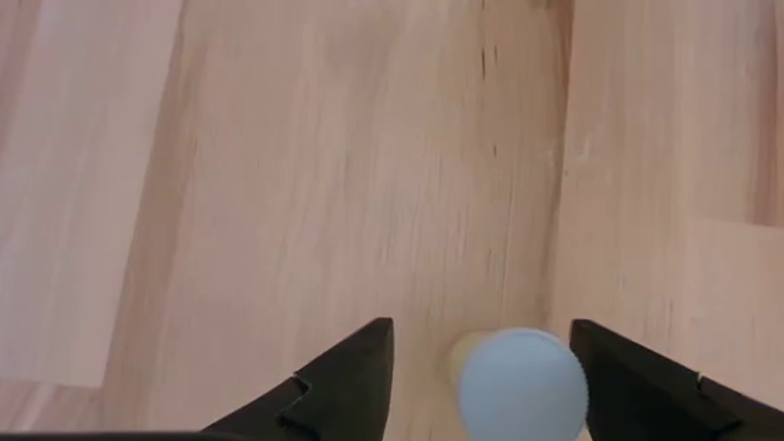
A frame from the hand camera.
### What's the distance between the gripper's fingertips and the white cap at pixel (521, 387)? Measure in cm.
2.5

